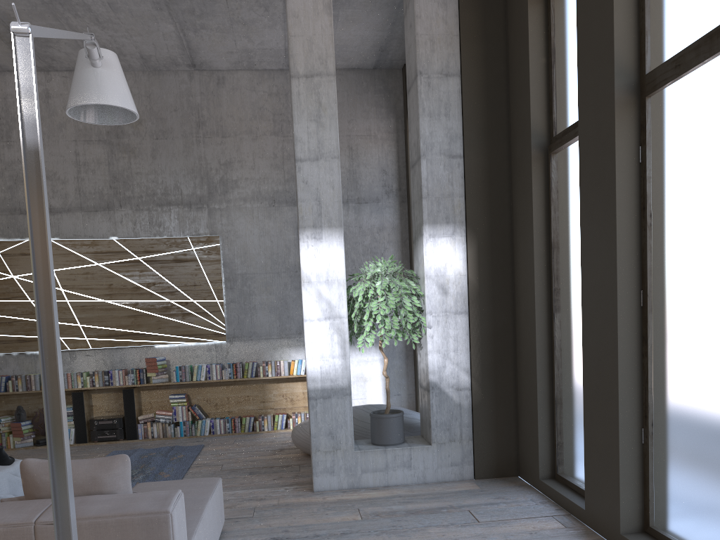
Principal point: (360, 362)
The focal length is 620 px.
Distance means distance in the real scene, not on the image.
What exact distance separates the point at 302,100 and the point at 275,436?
4.55 m

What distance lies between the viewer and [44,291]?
86.7 inches

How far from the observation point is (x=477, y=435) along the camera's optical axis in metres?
5.92

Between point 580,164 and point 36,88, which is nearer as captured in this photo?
point 36,88

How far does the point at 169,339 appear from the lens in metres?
8.81

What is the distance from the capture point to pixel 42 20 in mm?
6980

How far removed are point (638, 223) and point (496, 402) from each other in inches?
93.4

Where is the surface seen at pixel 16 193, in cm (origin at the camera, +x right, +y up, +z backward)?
(-472, 234, -848)

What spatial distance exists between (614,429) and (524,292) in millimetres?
1838

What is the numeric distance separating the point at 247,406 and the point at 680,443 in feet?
21.0

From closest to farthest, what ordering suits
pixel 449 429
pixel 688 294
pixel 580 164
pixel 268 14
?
1. pixel 688 294
2. pixel 580 164
3. pixel 449 429
4. pixel 268 14

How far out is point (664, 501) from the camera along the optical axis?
3.96 m

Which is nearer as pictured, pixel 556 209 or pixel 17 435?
pixel 556 209

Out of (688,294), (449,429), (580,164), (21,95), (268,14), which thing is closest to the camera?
(21,95)

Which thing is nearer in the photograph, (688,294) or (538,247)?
(688,294)

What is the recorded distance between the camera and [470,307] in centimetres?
582

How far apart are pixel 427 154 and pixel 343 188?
3462 millimetres

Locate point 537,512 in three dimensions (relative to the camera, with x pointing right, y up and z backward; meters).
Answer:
(1.42, -1.20, -4.93)

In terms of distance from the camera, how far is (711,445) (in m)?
3.48

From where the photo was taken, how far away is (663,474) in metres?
3.95

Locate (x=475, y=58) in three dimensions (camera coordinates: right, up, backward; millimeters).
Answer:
(1057, 2780, -5634)

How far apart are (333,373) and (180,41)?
16.3 feet

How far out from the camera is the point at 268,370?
8840 mm
